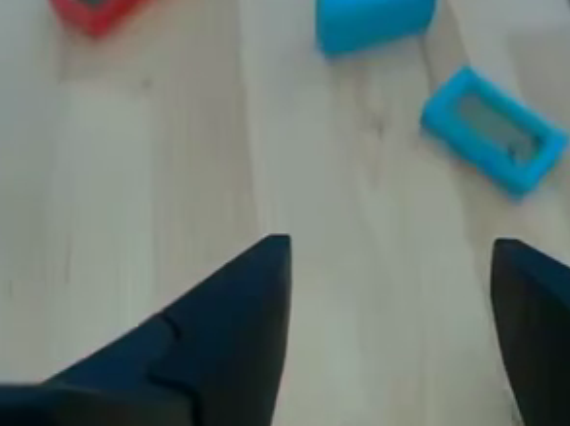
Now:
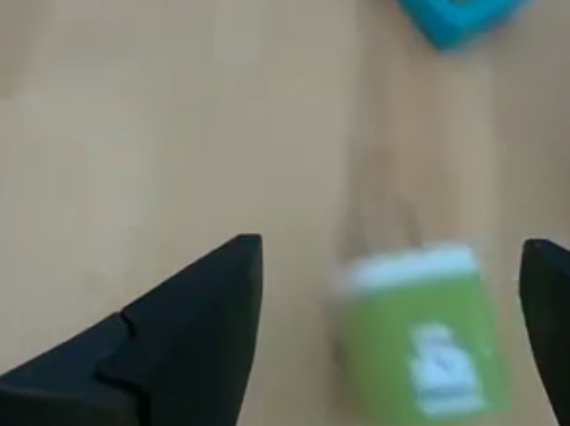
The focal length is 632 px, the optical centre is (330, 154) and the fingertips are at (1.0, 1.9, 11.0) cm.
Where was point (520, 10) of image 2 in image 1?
[565, 153]
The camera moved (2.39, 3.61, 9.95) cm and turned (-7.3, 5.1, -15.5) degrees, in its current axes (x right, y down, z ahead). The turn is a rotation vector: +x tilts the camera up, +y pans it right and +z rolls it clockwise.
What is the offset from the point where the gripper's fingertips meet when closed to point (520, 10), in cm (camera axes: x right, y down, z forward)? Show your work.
Match in image 1: (565, 153)
Lens distortion: small
Without the rotation = (565, 153) rotated by (7.3, -5.1, 15.5) degrees = (507, 128)
Disparity in y = 128 − 10 = 118 px
Pixels from centre = 128 − 154 = -26 px
Depth = (focal length × move down − pixels from centre × move ahead) / disparity = (632 × 3.61 − (-26) × 9.95) / 118 = (2281.52 − (-258.7)) / 118 = 2540.22 / 118 = 21.5 cm
Right of the camera = (x − centre x) × depth / focal length = (520 − 330) × 21.5 / 632 = 6.5 cm
Down from the camera = (y − centre y) × depth / focal length = (10 − 154) × 21.5 / 632 = -4.9 cm
Offset = (right, down, depth) − fingertips = (6.5, -4.9, 21.5) − (1.0, 1.9, 11.0) = (5.5, -6.8, 10.5) cm
Is that point where the fingertips would close? no
